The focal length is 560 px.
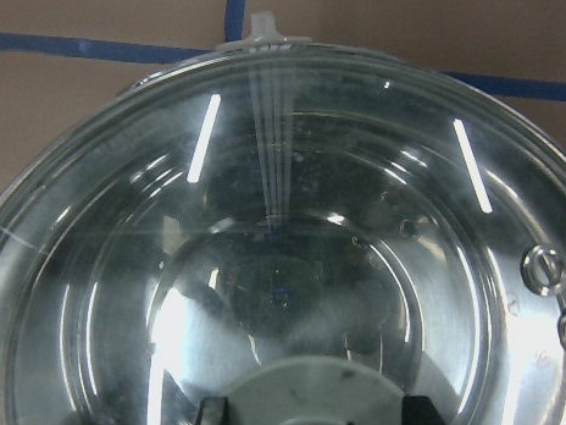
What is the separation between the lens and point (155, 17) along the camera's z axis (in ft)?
0.977

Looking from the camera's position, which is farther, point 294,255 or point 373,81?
point 294,255

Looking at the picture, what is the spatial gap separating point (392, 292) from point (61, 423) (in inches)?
5.24

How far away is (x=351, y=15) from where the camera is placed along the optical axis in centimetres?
30.2

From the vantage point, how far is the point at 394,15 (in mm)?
303

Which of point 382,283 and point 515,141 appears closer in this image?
point 515,141

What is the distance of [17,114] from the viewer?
30.0 centimetres

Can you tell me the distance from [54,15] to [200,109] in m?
0.162

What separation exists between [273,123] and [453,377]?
12.5cm

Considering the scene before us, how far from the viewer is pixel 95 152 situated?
0.176 m

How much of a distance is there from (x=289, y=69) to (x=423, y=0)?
15.9 centimetres

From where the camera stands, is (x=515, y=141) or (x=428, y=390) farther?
(x=428, y=390)

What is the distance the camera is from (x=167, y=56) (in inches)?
11.80

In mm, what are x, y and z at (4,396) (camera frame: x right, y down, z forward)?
(-90, 59, 180)

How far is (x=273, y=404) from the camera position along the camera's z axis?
140 millimetres

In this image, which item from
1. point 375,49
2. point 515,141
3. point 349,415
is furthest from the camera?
point 375,49

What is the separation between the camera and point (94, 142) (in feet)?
0.570

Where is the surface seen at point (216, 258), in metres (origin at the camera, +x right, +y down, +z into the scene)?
(-0.026, 0.018, 0.216)

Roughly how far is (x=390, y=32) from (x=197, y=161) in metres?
0.161

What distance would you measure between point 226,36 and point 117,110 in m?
0.144

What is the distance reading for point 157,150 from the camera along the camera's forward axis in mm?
186

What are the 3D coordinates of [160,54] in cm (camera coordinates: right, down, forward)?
(-6.5, -8.4, 29.9)

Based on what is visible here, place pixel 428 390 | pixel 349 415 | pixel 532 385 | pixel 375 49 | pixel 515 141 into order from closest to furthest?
1. pixel 349 415
2. pixel 515 141
3. pixel 532 385
4. pixel 428 390
5. pixel 375 49
